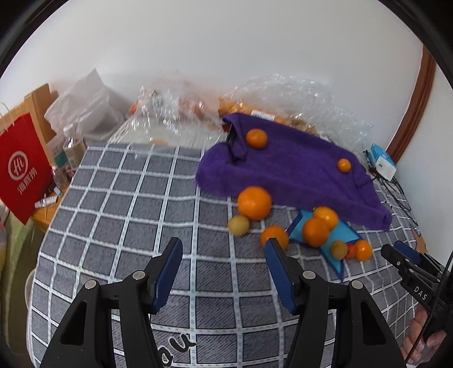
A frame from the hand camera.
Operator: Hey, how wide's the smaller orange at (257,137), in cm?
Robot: approximately 4.0 cm
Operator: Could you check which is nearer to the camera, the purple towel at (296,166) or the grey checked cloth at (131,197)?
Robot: the grey checked cloth
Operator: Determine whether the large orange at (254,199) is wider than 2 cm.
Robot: yes
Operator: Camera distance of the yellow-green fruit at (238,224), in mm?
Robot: approximately 191 mm
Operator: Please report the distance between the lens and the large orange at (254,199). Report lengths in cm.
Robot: approximately 20.0 cm
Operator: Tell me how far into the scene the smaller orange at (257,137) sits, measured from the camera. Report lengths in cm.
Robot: approximately 30.2 cm
